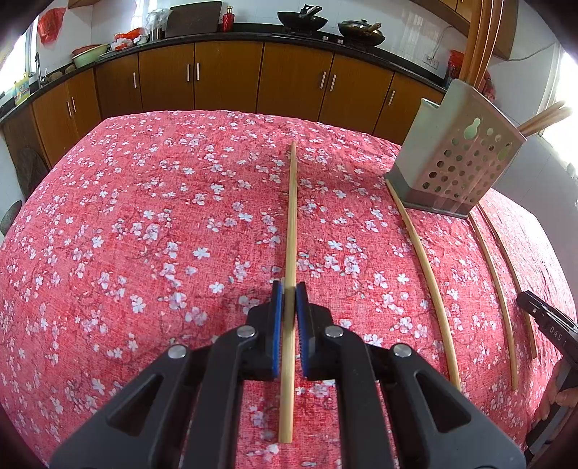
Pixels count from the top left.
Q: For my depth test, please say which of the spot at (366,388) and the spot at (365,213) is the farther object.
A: spot at (365,213)
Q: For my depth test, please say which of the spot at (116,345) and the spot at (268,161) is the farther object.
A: spot at (268,161)
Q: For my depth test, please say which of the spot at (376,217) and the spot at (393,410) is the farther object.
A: spot at (376,217)
